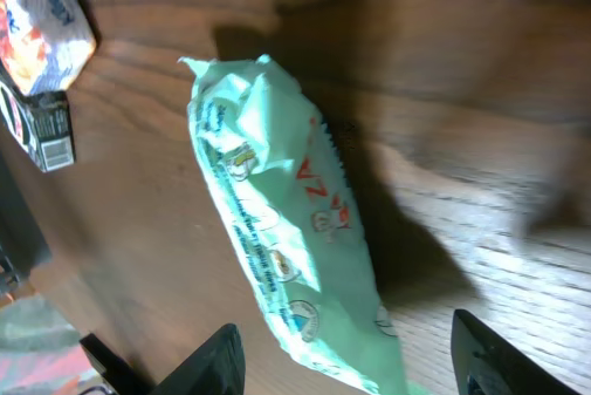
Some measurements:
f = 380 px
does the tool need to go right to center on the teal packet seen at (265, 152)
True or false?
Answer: false
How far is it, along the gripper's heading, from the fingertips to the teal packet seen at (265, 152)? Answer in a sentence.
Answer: Along the tool axis, the teal packet seen at (265, 152) sits beyond the tool tip by 0.018 m.
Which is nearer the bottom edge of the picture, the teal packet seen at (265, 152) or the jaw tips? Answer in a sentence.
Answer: The jaw tips are closer to the bottom edge than the teal packet seen at (265, 152).
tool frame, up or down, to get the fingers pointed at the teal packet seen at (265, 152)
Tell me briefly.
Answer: Move up.
